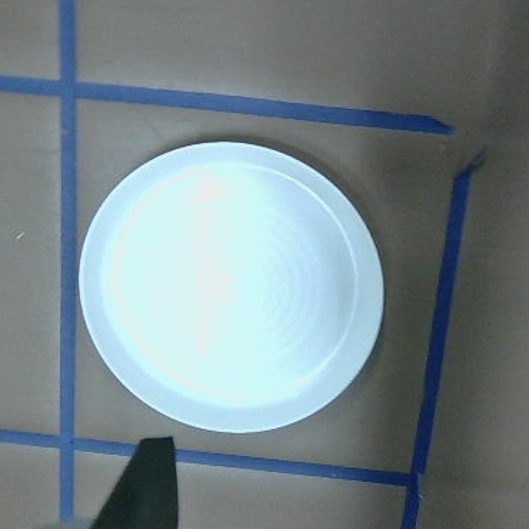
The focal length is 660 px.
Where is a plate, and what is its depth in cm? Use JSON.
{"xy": [230, 270], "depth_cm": 41.1}
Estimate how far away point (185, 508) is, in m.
0.456
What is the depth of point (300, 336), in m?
0.418
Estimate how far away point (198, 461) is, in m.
0.447
